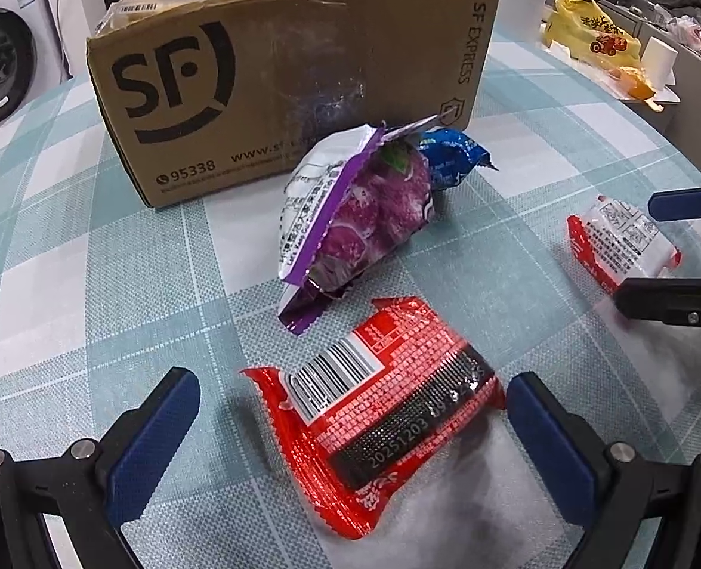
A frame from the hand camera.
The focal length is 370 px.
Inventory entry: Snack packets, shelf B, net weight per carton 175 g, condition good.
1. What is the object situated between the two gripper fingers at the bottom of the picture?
A red snack packet
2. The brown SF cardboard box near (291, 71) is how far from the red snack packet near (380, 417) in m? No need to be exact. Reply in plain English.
Close to 0.17 m.
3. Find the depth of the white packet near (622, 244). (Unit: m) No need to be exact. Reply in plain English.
It's roughly 0.16 m from the lens.
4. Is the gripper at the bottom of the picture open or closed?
Open
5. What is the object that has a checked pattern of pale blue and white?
It is a tablecloth covering the table.
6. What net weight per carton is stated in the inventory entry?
175 g
